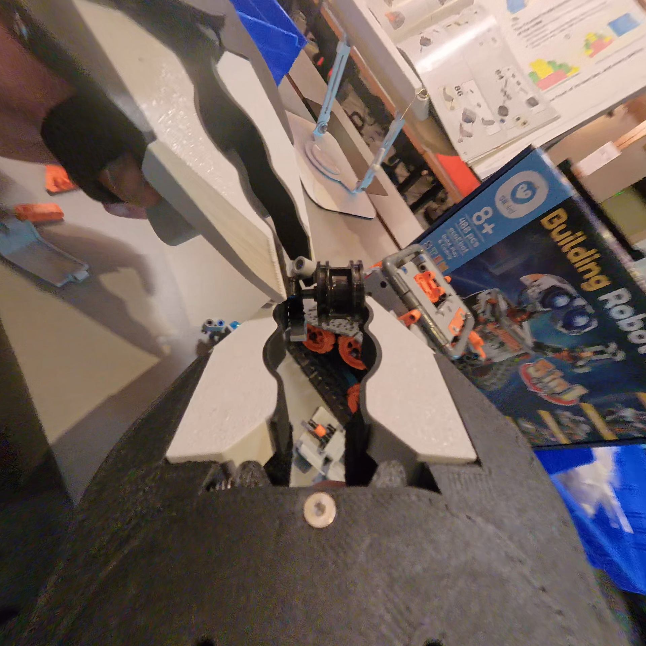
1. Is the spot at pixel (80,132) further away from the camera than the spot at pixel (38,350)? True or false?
False
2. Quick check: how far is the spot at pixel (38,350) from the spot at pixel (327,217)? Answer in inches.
14.0 inches
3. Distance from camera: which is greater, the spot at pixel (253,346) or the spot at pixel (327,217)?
The spot at pixel (327,217)
